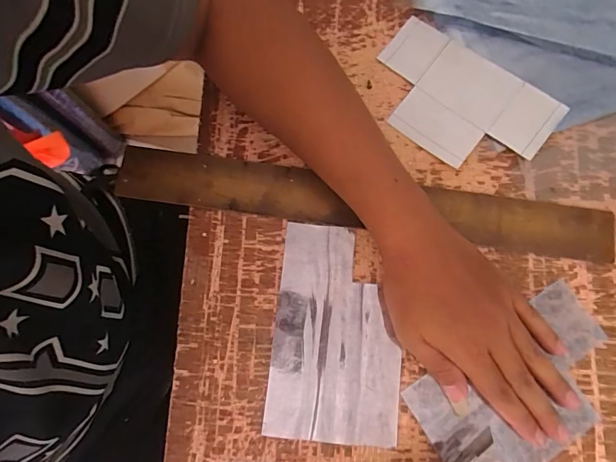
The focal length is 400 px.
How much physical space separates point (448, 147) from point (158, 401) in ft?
1.525

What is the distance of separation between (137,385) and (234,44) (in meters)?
0.433

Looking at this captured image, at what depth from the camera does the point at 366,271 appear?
1.128ft

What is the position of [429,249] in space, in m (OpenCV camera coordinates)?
(0.090, 0.013, 0.295)

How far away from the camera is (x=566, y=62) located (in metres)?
0.371

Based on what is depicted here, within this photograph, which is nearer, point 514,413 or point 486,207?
point 514,413

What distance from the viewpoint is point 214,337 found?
13.18 inches

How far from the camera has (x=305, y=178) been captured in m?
0.357

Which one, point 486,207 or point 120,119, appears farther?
point 120,119

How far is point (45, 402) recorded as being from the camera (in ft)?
1.159

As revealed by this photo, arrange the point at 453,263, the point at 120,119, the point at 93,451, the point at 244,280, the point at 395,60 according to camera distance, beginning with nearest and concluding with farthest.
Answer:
the point at 453,263
the point at 244,280
the point at 395,60
the point at 93,451
the point at 120,119

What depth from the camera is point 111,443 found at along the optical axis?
1.659 ft

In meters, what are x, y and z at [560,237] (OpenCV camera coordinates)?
(0.221, 0.005, 0.345)

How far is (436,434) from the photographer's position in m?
0.316

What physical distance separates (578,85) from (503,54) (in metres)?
0.074

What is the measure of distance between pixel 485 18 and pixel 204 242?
33.5 cm

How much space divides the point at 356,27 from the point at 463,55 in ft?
0.345

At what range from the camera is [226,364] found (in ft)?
1.082

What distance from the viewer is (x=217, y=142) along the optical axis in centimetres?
37.0

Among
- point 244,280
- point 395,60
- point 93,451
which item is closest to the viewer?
point 244,280

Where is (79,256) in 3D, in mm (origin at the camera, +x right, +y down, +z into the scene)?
(-180, 20, 321)

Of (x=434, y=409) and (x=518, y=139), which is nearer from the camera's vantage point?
(x=434, y=409)

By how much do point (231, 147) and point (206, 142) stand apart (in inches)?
0.94
